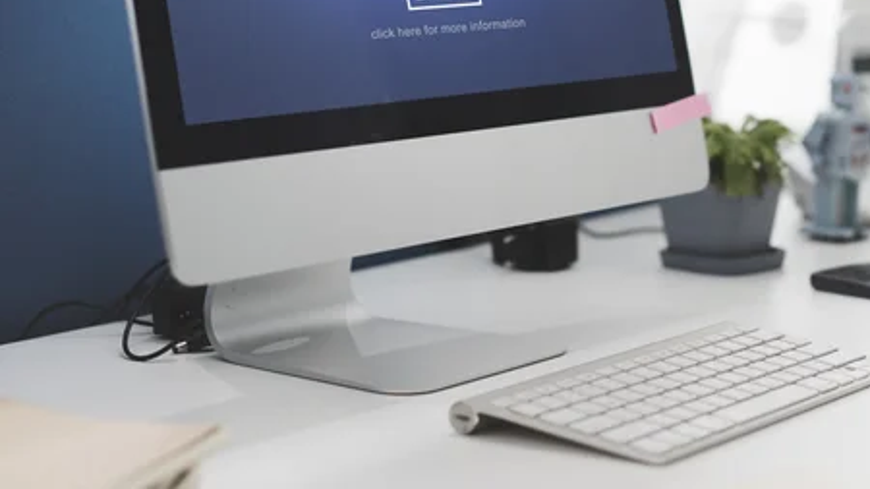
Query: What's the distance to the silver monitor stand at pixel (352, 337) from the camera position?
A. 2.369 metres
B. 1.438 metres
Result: B
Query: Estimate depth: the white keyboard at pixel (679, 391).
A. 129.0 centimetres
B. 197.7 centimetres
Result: A
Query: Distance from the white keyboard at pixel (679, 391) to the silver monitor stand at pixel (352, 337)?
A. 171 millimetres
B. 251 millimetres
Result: B
